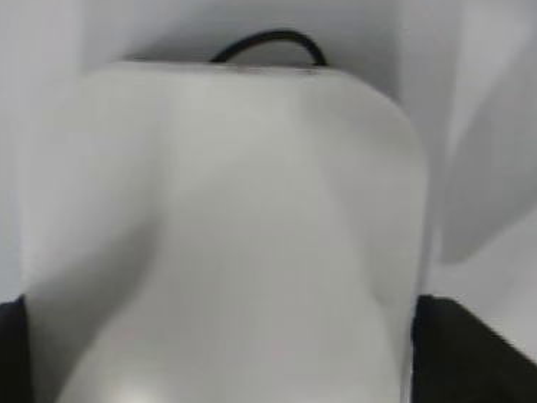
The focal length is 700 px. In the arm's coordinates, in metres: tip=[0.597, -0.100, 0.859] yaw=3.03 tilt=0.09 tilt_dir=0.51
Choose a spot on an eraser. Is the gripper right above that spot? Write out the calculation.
Eraser: pixel (226, 310)
Where the gripper would land: (222, 346)
Offset right in the image ≈ 0.002 m
Offset up in the image ≈ 0.012 m
Image right, in the arm's axes = (cos(yaw), sin(yaw)) = (cos(3.03), sin(3.03)) = (-0.994, 0.111)
Image up, in the arm's axes = (-sin(yaw), cos(yaw)) = (-0.111, -0.994)
Move = offset right * image right + offset up * image up = 0.002 * (-0.994, 0.111) + 0.012 * (-0.111, -0.994) = (-0.003, -0.012) m
Goal = tip + move = (0.597, -0.100) + (-0.003, -0.012) = (0.594, -0.112) m
Distance to move = sqrt((-0.003)^2 + (-0.012)^2) = 0.012 m
Lined up (within 0.02 m)? 0.012 < 0.02, so yes
